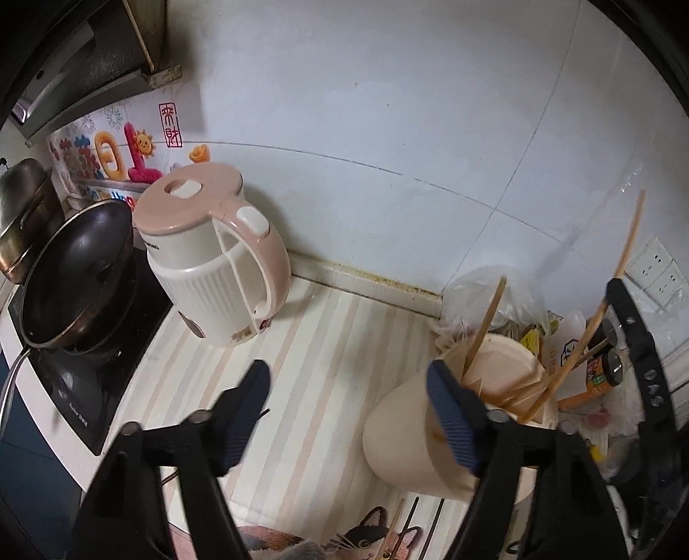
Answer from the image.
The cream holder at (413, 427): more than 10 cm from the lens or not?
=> Yes
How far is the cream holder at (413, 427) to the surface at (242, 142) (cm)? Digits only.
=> 38.0
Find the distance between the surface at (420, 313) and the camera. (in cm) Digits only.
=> 46.6
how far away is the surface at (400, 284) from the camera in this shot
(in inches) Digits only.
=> 17.2
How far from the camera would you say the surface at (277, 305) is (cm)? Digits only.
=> 30.3
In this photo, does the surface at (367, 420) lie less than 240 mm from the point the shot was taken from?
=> No
